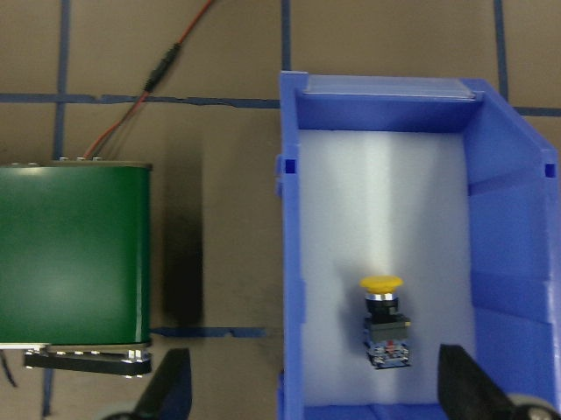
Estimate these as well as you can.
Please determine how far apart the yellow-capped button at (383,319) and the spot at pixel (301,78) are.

The yellow-capped button at (383,319) and the spot at pixel (301,78) are 0.234 m apart.

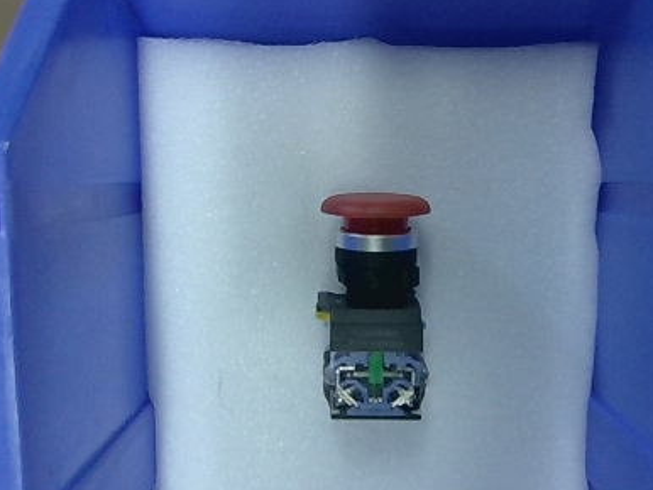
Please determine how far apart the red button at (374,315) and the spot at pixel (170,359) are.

The red button at (374,315) and the spot at pixel (170,359) are 0.086 m apart.

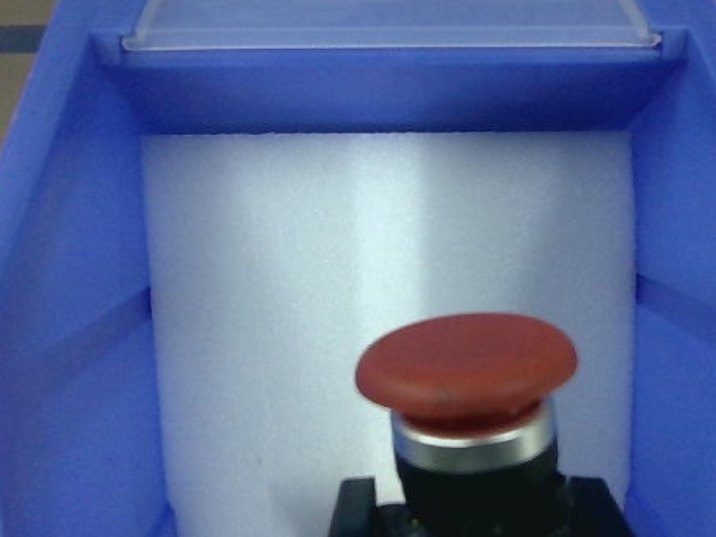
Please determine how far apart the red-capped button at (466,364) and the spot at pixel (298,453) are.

The red-capped button at (466,364) and the spot at pixel (298,453) are 0.154 m apart.

